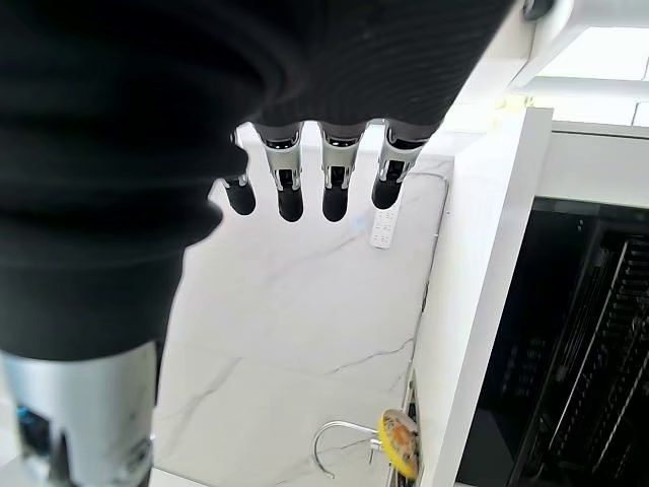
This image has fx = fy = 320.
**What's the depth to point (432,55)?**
Approx. 6.5 cm.

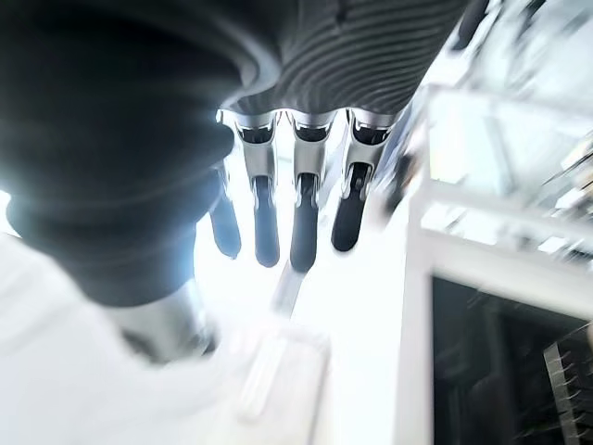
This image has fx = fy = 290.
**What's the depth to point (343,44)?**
Approx. 6.1 cm.

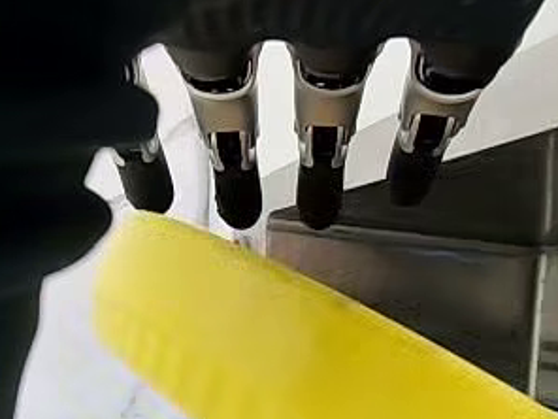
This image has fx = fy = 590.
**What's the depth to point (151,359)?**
Approx. 12.4 cm.

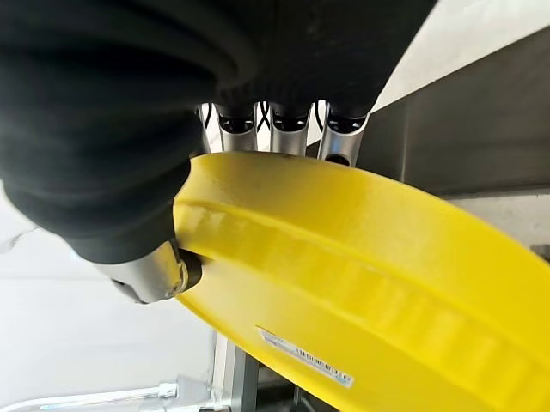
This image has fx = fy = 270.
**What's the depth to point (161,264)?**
Approx. 8.7 cm.

